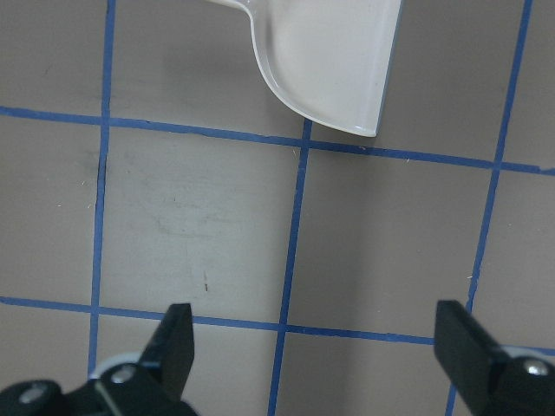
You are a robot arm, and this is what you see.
Give a pixel on the dustpan, and its distance along the optical axis in centimetres. <329, 61>, 47.2 cm
